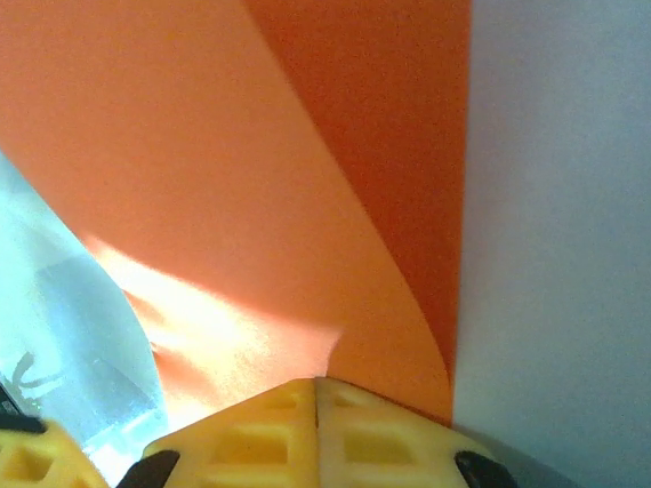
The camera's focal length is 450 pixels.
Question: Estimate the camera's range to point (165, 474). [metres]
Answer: 0.058m.

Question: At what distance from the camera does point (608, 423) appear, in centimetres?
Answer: 5.7cm.

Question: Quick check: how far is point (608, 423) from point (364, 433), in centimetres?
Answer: 3.4cm.

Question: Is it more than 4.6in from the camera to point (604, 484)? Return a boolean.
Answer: False

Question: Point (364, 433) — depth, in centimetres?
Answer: 7.2cm.

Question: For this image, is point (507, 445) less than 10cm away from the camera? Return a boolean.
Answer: True

